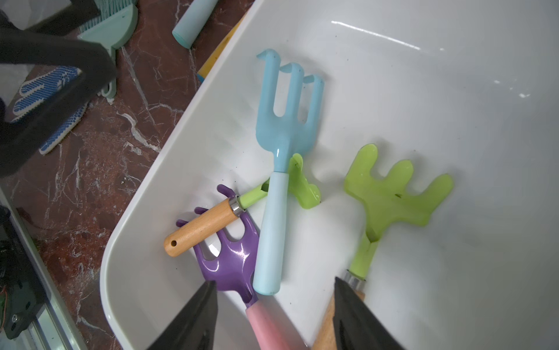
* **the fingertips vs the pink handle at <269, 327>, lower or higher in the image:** higher
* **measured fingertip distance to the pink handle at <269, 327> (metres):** 0.104
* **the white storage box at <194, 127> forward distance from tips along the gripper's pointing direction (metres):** 0.110
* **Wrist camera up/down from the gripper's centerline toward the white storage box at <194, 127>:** up
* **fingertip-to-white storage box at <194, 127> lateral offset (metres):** left: 0.071
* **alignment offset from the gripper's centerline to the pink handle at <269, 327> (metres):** left: 0.004 / down: 0.098
